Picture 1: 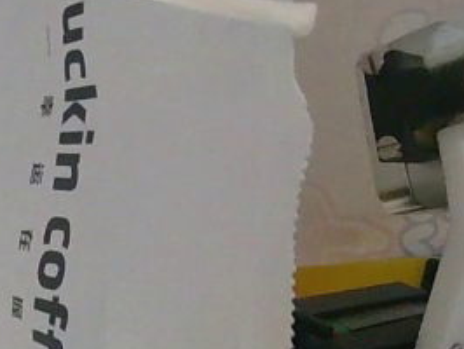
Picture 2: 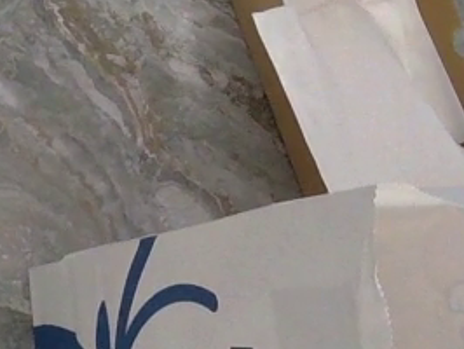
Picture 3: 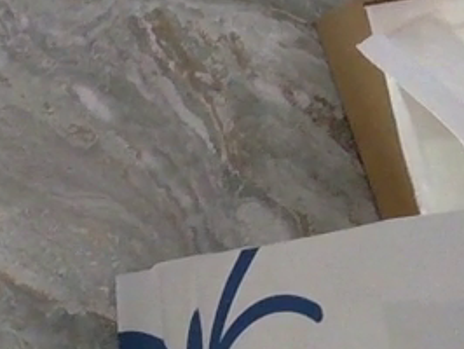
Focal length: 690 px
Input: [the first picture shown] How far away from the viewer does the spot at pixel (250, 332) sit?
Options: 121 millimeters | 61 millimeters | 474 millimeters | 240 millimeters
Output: 121 millimeters
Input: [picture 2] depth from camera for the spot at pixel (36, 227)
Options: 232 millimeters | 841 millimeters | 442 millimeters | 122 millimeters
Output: 442 millimeters
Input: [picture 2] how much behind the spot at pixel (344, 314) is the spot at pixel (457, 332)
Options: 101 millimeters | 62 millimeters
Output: 101 millimeters
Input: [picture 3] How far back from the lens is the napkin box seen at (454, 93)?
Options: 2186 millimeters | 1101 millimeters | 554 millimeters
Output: 554 millimeters
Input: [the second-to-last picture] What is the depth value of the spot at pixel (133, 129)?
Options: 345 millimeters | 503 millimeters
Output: 503 millimeters
